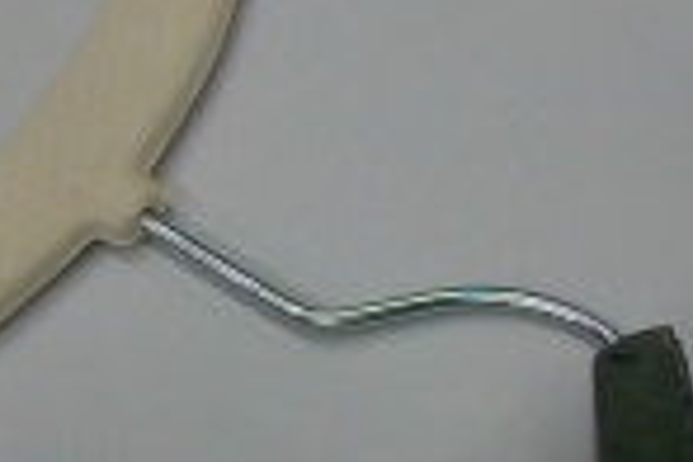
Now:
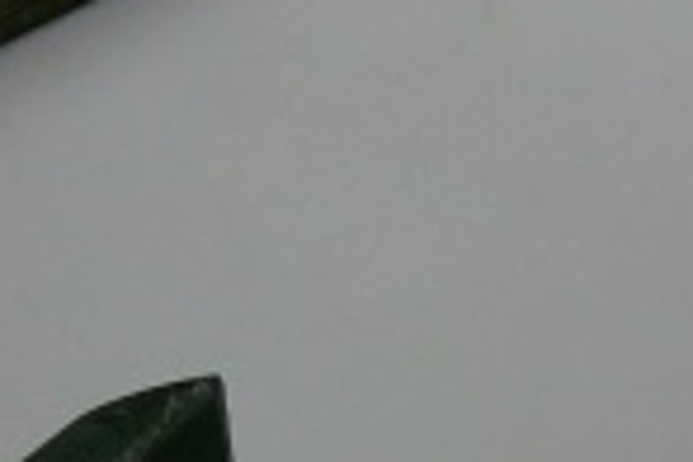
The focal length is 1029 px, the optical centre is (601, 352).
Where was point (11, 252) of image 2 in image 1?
out of view
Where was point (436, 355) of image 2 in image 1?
out of view
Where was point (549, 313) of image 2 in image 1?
out of view
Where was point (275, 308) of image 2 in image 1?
out of view
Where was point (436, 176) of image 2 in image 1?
out of view
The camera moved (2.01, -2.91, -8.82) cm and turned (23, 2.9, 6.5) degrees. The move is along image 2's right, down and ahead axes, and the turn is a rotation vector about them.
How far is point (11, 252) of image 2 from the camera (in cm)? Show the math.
Match in image 1: out of view, so can't triangulate
Depth ≈ 32.0 cm
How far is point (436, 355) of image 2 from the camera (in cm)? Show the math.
Match in image 1: out of view, so can't triangulate
Depth ≈ 27.2 cm
